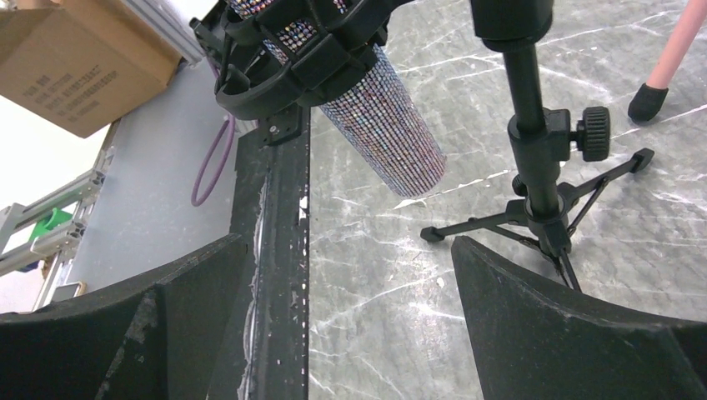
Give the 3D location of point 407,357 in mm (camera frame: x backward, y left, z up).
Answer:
(-289, -38, -128)

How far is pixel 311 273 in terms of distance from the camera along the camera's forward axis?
37.3cm

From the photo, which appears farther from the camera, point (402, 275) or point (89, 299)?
point (402, 275)

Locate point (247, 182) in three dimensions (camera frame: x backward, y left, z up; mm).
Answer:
(-490, 153, 22)

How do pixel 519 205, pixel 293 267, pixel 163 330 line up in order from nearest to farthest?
pixel 163 330, pixel 519 205, pixel 293 267

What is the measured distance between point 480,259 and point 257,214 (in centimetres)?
37.4

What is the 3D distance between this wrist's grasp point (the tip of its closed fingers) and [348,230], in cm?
22.8

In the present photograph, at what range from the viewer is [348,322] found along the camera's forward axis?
32.8 cm

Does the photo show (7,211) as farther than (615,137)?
Yes

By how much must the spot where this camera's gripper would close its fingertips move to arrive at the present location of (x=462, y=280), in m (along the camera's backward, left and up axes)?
(0.012, -0.045, -0.013)

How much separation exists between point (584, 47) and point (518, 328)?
35.7 centimetres

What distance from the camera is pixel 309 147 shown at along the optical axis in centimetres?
46.9

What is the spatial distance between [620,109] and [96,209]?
826mm

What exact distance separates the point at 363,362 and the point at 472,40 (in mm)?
365

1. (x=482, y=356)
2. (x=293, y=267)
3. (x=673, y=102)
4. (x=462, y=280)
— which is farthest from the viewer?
(x=293, y=267)

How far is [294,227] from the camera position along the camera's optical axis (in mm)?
413

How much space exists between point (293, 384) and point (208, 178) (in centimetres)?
33.9

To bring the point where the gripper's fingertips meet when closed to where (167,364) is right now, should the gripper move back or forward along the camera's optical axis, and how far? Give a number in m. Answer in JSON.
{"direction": "back", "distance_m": 0.056}

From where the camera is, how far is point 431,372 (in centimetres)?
27.5

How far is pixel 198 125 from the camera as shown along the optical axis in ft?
2.09

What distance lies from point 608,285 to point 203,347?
0.26 metres

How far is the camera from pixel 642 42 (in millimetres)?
317

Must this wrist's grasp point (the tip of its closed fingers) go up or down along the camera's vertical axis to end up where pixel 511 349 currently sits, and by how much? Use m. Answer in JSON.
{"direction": "down", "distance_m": 0.020}

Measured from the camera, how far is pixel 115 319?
0.241ft

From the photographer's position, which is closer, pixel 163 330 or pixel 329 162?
pixel 163 330

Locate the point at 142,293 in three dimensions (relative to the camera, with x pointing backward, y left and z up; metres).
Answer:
(-0.085, 0.051, -0.023)

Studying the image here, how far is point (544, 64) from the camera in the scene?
0.36 m
